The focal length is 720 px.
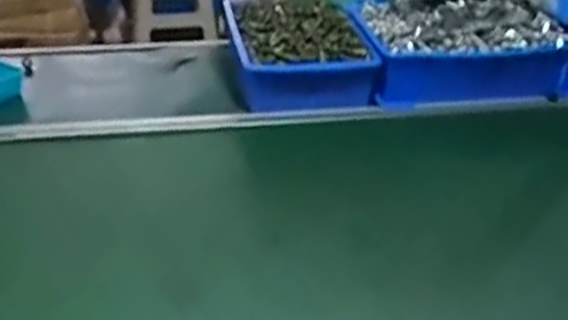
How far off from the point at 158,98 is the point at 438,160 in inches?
20.79

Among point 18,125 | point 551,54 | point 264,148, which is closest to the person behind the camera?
point 18,125

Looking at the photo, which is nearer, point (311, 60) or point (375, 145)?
point (311, 60)

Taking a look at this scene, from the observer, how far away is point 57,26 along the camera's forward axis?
2756 mm

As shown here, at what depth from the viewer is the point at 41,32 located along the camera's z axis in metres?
2.756

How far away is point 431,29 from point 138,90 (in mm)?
520

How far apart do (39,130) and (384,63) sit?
544 millimetres

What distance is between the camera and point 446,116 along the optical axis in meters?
1.216

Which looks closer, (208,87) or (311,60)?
(311,60)

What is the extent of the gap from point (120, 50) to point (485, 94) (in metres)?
0.706

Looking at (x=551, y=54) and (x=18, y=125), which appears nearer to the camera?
(x=18, y=125)

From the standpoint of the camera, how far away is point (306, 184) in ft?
4.651

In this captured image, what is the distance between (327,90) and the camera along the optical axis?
3.778ft

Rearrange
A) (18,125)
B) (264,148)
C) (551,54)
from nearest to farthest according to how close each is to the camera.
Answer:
(18,125), (551,54), (264,148)

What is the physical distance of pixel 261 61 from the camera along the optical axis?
1.104 m

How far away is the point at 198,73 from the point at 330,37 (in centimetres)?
26.6

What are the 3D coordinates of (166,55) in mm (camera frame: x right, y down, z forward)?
(-217, -193, 1315)

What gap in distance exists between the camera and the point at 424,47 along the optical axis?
46.06 inches

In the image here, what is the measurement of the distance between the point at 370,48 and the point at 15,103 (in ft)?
1.902

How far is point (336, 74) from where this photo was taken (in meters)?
1.122

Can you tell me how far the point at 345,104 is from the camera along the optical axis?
1.193 m

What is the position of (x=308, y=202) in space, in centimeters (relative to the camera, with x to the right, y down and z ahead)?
(4.8, 8.7, 145.3)

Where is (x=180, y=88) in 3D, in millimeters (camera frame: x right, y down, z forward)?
(-179, -123, 1230)
